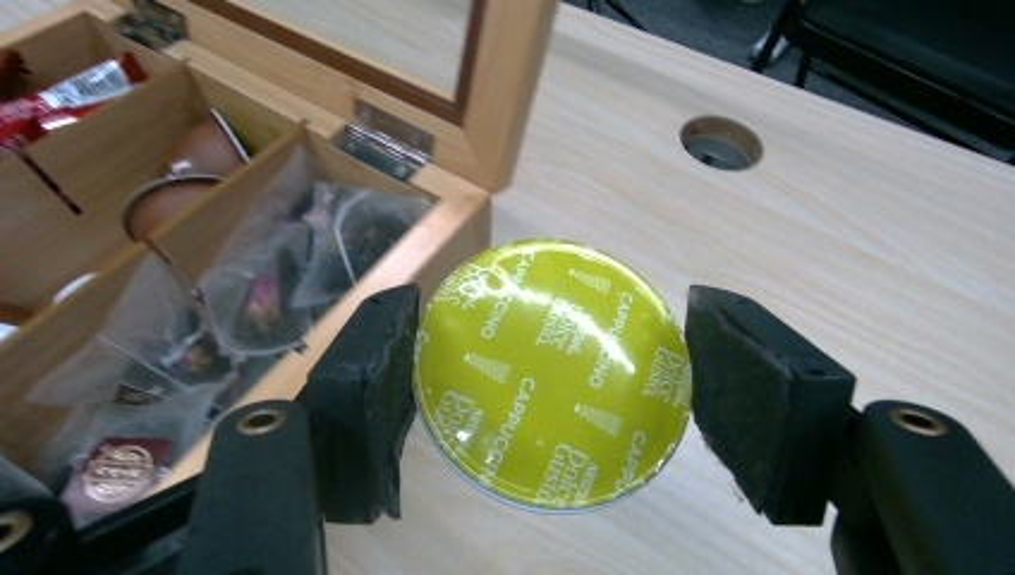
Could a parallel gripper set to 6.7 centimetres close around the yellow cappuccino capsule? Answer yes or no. yes
